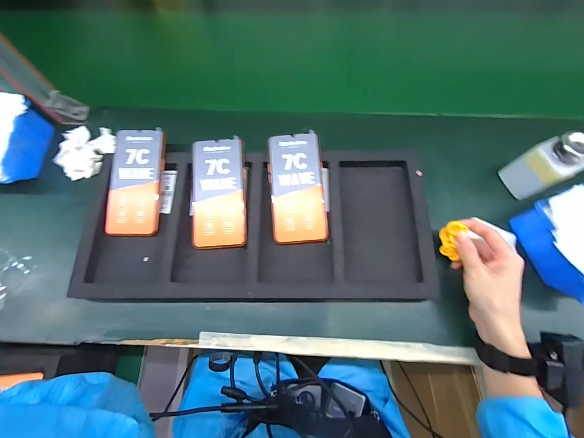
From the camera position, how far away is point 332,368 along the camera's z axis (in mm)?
526

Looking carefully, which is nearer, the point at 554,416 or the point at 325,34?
the point at 554,416

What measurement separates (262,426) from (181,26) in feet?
5.616

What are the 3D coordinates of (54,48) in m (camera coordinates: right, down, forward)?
(-0.886, -0.634, 1.056)

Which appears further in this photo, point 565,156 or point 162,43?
point 162,43

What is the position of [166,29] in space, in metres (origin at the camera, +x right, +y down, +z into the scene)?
(-0.621, -0.943, 1.410)

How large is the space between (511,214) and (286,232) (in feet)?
1.117

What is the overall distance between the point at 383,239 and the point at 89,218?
0.426 metres

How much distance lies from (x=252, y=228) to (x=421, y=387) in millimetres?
631

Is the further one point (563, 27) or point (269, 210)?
point (563, 27)

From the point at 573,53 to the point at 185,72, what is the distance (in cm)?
172.6

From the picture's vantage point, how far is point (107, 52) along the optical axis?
1.253 meters

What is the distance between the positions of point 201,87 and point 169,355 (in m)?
1.563

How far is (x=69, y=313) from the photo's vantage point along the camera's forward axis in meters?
0.388

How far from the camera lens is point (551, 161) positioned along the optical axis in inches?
14.30

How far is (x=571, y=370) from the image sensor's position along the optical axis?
29.4cm

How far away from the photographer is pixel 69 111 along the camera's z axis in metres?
0.496

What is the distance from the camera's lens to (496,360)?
0.318 metres

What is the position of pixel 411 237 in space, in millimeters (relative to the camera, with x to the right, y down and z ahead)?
(168, 26, 400)

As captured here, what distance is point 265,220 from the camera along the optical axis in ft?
1.337

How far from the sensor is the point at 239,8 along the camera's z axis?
1.297 metres

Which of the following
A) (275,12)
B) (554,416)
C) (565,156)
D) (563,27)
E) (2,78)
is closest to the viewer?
(554,416)

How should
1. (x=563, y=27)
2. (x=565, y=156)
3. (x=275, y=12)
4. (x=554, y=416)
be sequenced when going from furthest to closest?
(x=275, y=12) > (x=563, y=27) > (x=565, y=156) > (x=554, y=416)
